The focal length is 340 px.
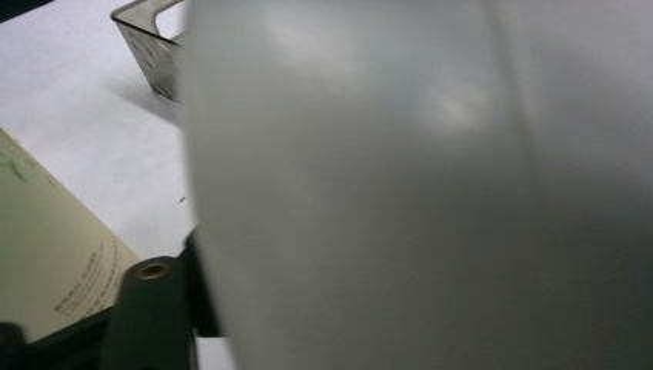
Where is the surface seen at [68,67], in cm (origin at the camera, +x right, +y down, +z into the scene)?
(-27.8, -12.7, 35.8)

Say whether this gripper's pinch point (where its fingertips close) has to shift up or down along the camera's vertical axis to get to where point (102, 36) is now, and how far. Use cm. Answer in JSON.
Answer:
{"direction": "up", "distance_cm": 18.2}

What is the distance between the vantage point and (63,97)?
32.8 cm

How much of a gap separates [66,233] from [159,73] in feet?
0.62

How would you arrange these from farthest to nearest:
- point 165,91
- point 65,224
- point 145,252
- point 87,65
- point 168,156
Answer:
point 87,65 > point 165,91 > point 168,156 > point 145,252 > point 65,224

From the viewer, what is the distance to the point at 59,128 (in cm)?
30.2

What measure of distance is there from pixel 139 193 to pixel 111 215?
0.080 feet

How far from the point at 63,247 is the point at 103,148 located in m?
0.17

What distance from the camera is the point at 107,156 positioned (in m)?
0.28

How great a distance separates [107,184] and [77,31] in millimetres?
259

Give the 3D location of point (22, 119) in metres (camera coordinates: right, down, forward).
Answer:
(-0.282, -0.060, 0.309)

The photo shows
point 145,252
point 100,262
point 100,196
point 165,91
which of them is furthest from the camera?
point 165,91

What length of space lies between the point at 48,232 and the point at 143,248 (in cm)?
9.6

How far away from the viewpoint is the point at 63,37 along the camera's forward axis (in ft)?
1.29

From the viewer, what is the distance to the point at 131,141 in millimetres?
293

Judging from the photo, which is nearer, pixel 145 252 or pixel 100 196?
pixel 145 252

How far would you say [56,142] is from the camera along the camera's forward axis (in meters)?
0.29

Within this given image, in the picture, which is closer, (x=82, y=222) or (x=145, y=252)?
(x=82, y=222)

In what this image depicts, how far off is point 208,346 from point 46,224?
0.11m

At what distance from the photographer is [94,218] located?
180 millimetres

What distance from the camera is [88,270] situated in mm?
160

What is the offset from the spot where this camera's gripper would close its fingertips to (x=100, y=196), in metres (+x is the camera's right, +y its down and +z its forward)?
(-0.183, 0.003, 0.145)

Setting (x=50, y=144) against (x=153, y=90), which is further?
(x=153, y=90)

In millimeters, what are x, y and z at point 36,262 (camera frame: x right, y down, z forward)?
(-118, 32, 135)

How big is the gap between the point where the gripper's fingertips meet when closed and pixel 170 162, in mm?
217

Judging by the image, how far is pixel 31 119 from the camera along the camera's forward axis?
30.9 centimetres
